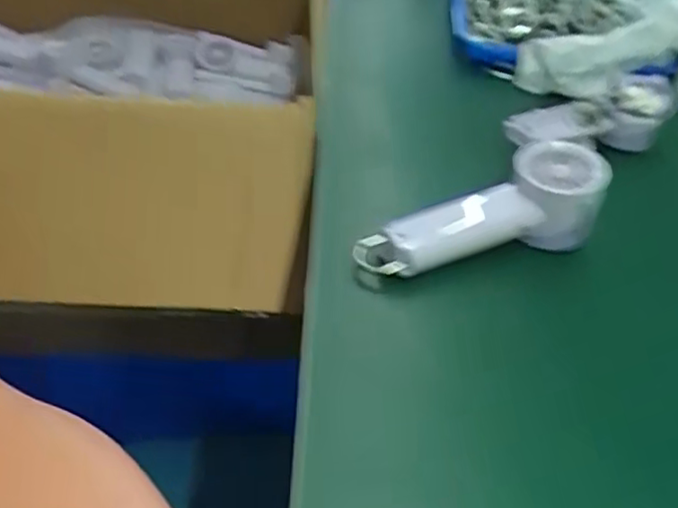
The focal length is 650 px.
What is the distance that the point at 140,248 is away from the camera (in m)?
1.054

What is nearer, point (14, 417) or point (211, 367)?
point (14, 417)

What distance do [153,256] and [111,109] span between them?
1.155ft

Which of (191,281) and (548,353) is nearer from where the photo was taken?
(548,353)

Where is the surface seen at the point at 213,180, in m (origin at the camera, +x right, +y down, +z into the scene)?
(-0.162, -0.095, 0.840)

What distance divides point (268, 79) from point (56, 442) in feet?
2.436

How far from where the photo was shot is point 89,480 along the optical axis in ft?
1.029

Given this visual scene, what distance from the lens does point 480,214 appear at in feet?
1.577

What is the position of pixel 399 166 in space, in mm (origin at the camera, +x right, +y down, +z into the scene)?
(69, -101, 747)

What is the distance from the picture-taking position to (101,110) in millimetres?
764

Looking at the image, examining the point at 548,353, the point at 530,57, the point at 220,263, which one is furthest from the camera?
the point at 220,263

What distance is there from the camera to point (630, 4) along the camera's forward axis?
793mm

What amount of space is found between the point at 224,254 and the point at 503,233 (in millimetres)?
591

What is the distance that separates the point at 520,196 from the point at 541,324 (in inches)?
3.80

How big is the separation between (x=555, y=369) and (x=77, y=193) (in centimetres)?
75.9

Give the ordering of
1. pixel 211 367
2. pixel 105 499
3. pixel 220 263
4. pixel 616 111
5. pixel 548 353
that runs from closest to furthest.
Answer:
pixel 105 499, pixel 548 353, pixel 616 111, pixel 211 367, pixel 220 263

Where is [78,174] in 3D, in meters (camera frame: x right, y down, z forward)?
(-0.371, -0.113, 0.923)

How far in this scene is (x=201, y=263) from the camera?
3.367 feet

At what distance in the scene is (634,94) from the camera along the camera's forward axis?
0.593 meters

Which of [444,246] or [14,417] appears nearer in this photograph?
[14,417]

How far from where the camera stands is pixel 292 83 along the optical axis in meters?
0.963

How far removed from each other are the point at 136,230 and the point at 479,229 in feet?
2.279

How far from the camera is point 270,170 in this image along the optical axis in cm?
76.2
